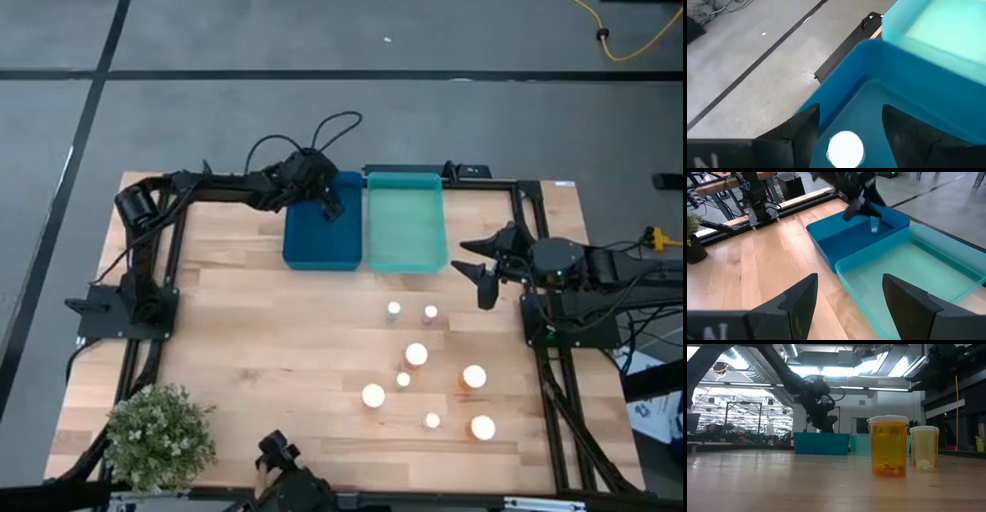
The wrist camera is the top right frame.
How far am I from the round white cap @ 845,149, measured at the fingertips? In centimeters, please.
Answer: 2.7 centimeters
